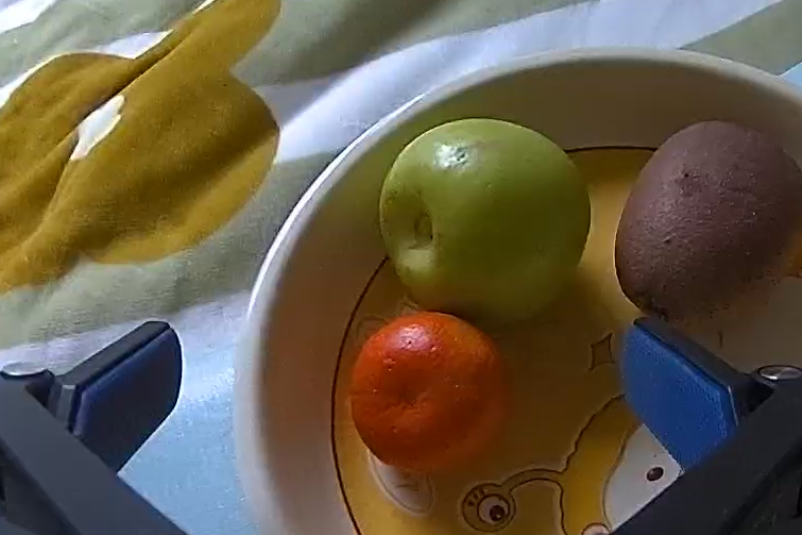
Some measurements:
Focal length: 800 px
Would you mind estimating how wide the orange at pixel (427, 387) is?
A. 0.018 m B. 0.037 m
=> B. 0.037 m
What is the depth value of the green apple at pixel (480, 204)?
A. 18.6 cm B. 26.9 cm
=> A. 18.6 cm
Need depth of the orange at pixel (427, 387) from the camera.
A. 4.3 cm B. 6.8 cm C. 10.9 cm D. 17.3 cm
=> D. 17.3 cm
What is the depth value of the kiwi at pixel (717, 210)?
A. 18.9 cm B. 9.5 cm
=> A. 18.9 cm
